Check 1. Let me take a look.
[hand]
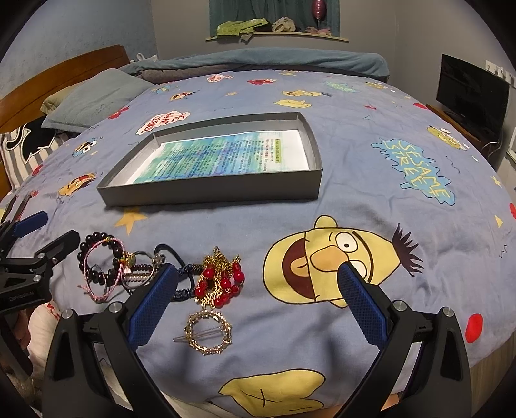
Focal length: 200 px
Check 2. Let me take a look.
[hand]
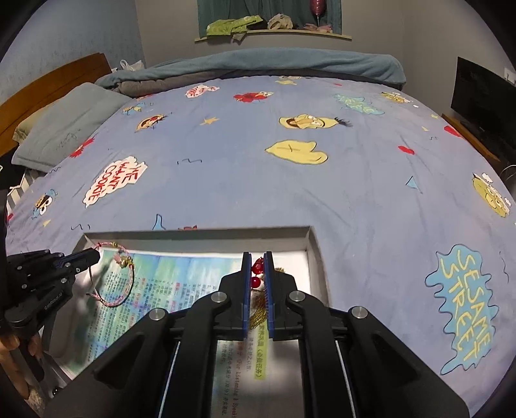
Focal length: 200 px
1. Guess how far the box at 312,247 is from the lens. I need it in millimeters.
155mm
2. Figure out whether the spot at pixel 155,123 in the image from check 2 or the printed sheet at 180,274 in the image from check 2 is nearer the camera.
The printed sheet at 180,274 in the image from check 2
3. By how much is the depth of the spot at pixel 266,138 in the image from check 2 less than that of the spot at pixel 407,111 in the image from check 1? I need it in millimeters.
97mm
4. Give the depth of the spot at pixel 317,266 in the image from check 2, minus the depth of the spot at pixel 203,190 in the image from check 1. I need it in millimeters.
-58mm
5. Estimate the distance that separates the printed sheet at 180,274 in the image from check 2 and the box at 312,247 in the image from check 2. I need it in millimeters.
127mm
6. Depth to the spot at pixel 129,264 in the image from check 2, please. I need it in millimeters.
192mm
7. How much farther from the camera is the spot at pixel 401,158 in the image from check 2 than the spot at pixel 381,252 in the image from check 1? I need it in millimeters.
114mm
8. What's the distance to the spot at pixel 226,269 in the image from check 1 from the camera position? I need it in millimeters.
169mm
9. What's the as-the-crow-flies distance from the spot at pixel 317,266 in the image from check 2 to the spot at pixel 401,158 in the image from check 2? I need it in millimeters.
285mm
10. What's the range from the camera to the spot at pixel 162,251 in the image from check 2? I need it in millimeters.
195mm
